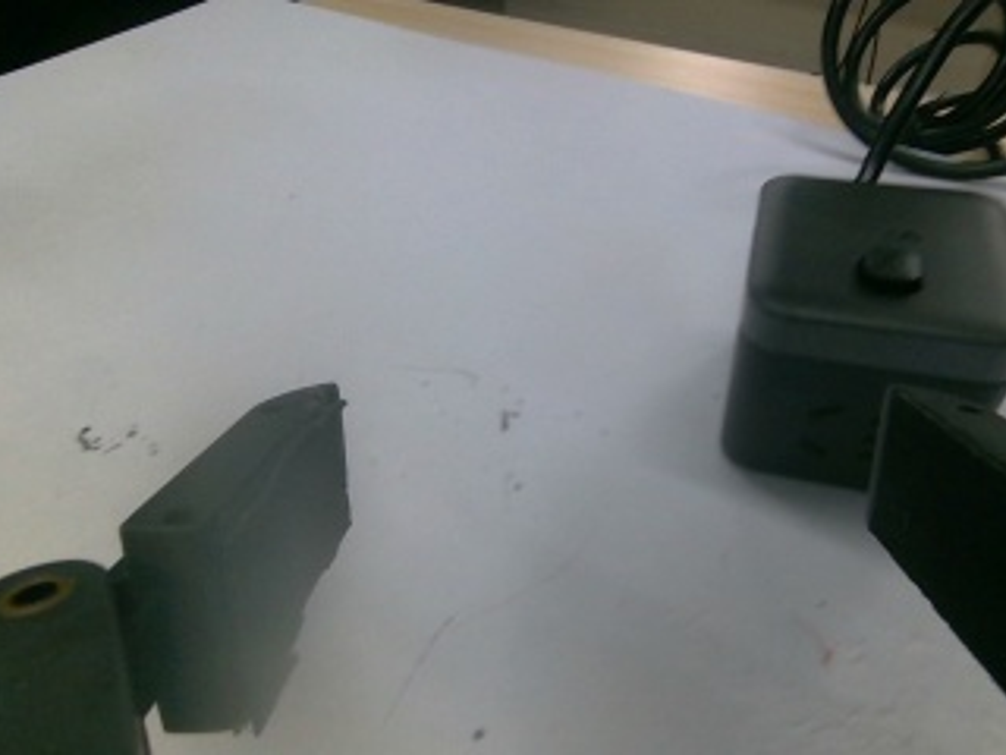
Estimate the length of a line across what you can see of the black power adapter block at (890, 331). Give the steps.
Physical span ≈ 7.4 cm
Edge pixels: (866, 482), (913, 190)
Span in pixels = √((913 − 866)² + (482 − 190)²) = 296 px
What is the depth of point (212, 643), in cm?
6.7
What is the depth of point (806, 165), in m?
0.293
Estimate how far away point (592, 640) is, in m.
0.155
